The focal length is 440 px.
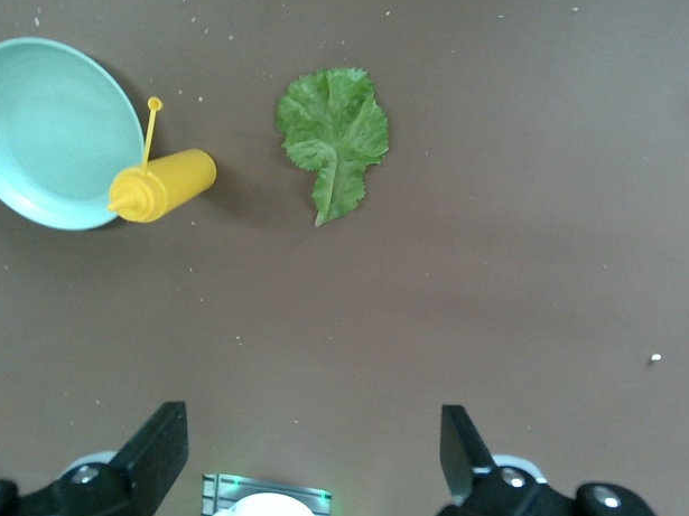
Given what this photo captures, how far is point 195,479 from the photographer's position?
0.657 m

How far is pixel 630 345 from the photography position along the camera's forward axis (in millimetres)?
550

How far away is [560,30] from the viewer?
1.416ft

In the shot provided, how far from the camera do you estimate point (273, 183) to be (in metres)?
0.497

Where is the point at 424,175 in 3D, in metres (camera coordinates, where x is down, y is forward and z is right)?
(-0.093, 0.487, 0.089)

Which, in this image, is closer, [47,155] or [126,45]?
[126,45]

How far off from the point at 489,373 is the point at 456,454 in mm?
483

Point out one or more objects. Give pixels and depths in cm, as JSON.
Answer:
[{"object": "mint-green plate", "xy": [53, 133], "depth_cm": 48.1}, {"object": "green lettuce leaf", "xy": [335, 138], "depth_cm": 46.9}, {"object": "yellow squeeze bottle", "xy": [159, 187], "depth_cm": 36.2}]

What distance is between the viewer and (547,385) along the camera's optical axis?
0.576m

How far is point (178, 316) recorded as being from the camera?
56.1 centimetres

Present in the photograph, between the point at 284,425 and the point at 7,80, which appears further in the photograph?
the point at 284,425

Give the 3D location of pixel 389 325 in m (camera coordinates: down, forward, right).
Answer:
(0.086, 0.554, 0.057)

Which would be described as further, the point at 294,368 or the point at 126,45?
the point at 294,368

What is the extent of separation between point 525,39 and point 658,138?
0.183 meters

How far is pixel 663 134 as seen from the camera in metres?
0.461

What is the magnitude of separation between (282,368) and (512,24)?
484 millimetres

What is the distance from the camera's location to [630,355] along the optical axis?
0.556 m

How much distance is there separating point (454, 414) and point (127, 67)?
1.602 ft
